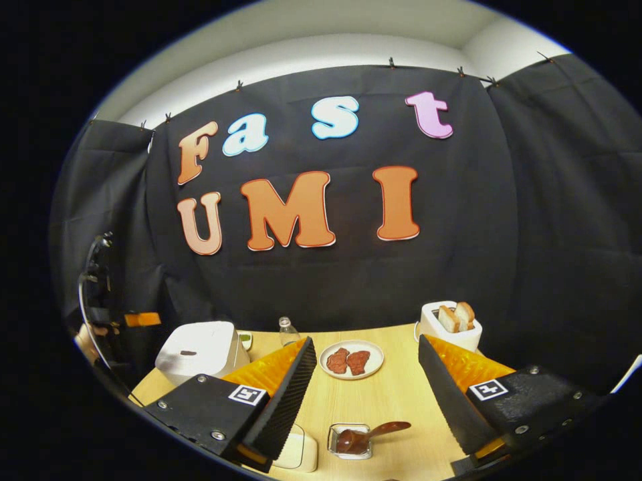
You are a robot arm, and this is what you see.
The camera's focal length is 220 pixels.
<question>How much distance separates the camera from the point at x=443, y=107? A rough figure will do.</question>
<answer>It's about 25 inches away.</answer>
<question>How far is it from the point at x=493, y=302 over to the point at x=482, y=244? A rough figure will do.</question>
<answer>It's about 13 inches.</answer>
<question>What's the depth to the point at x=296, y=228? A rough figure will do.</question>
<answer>Its depth is about 31 inches.</answer>
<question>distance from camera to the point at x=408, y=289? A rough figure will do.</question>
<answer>It's roughly 30 inches from the lens.</answer>
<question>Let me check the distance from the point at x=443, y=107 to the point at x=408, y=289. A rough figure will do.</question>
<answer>Just about 35 inches.</answer>
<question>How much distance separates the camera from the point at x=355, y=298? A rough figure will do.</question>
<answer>Maybe 31 inches.</answer>
